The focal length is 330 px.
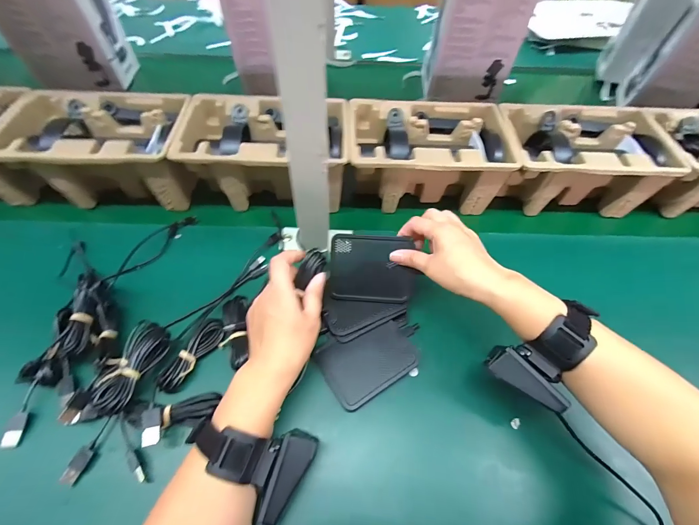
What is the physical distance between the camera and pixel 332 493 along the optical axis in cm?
31.7

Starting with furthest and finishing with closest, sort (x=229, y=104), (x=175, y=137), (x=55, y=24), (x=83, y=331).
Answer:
1. (x=55, y=24)
2. (x=229, y=104)
3. (x=175, y=137)
4. (x=83, y=331)

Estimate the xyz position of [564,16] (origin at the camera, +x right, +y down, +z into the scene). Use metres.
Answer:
(0.613, -0.699, 0.926)

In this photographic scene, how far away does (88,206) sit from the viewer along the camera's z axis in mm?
470

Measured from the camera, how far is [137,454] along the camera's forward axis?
12.01 inches

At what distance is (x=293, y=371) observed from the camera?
0.976 ft

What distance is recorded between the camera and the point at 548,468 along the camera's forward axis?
33.0 cm

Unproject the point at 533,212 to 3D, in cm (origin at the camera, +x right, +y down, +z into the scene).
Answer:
(28.9, -7.9, 51.2)

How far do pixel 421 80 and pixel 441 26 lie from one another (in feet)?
0.358

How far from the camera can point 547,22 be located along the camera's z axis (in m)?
0.927

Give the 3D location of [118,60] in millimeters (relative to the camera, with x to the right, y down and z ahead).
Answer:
(-448, -392, 632)

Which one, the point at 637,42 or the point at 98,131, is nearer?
the point at 98,131

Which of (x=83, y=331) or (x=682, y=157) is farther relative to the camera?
(x=682, y=157)

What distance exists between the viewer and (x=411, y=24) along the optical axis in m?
0.882

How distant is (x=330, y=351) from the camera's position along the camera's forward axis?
37.1cm

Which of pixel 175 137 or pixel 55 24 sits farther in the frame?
pixel 55 24

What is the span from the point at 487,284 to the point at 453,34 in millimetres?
517

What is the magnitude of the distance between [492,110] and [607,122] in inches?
7.31

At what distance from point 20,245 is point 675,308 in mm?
1254

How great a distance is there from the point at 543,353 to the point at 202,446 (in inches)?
12.03

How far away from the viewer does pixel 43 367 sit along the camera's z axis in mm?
330

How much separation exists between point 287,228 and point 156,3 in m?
0.857

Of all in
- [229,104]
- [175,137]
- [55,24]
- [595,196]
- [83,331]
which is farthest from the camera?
[55,24]
